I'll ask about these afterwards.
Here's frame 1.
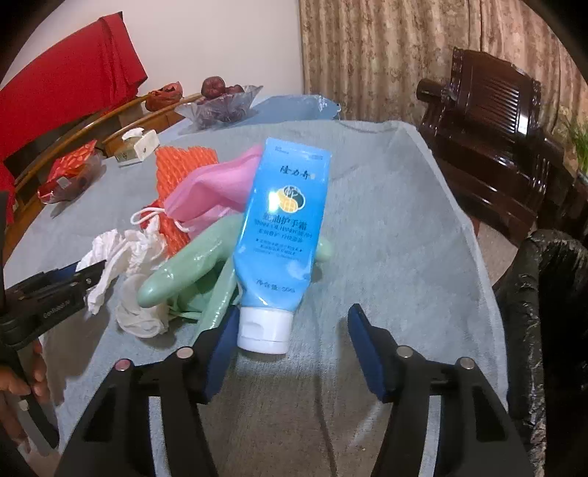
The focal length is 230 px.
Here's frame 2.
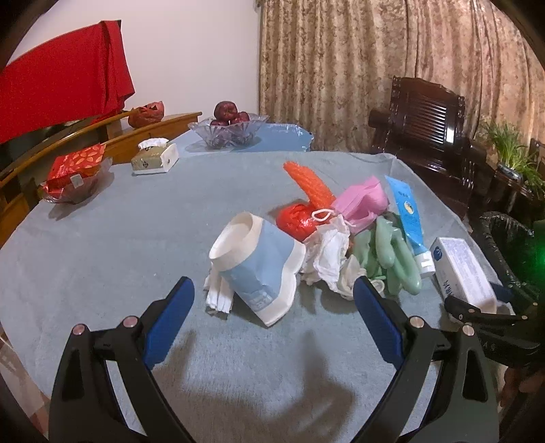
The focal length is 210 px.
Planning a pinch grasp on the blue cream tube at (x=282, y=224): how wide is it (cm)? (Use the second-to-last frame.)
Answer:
4.4
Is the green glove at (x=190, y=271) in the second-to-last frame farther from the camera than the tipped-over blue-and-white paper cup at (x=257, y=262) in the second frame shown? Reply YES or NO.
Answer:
NO.
